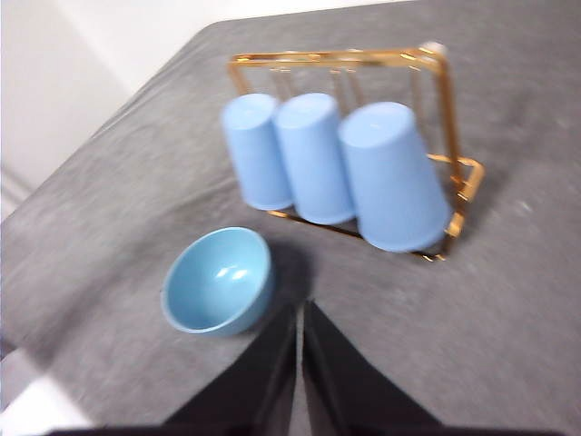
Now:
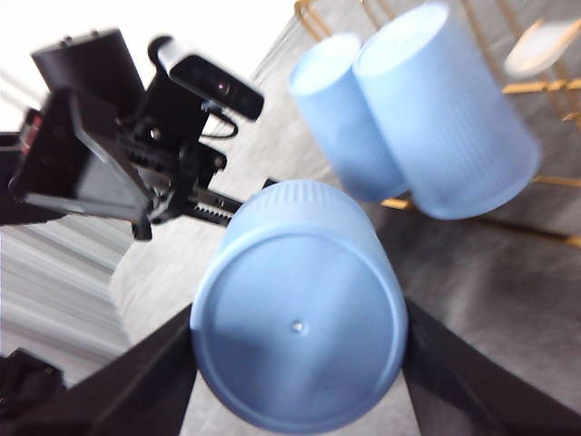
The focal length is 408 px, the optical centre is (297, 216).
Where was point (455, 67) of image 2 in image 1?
[335, 135]
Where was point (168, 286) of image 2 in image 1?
[46, 274]
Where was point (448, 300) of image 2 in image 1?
[312, 278]
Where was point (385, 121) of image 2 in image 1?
[290, 157]
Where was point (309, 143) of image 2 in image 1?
[205, 160]
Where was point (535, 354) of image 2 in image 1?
[360, 306]
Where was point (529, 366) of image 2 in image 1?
[357, 313]
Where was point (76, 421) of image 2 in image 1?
on the gripper
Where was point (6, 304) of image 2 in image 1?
out of view
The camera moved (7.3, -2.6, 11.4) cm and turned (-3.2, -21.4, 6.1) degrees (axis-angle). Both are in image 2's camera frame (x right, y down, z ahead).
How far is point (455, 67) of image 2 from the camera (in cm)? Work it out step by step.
Match in image 1: (335, 135)
Lens distortion: small
Without the rotation = (335, 135) rotated by (3.2, 21.4, -6.1) degrees = (492, 87)
Disparity in x = 492 - 455 = 37 px
Pixels from centre = 492 - 297 = 195 px
Depth = (focal length * move right - pixels from centre * move ahead) / disparity = (408 * 7.3 - 195 * 11.4) / 37 = (2978.4 - 2223) / 37 = 755.4 / 37 = 20.4 cm
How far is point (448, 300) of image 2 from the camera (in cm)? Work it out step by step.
Match in image 1: (312, 278)
Lens distortion: small
Without the rotation = (312, 278) rotated by (3.2, 21.4, -6.1) degrees = (480, 248)
Disparity in y = 248 - 300 = -52 px
Pixels from centre = 248 - 216 = 32 px
Depth = (focal length * move down - pixels from centre * move ahead) / disparity = (408 * (-2.6) - 32 * 11.4) / (-52) = (-1060.8 - 364.8) / (-52) = -1425.6 / (-52) = 27.4 cm
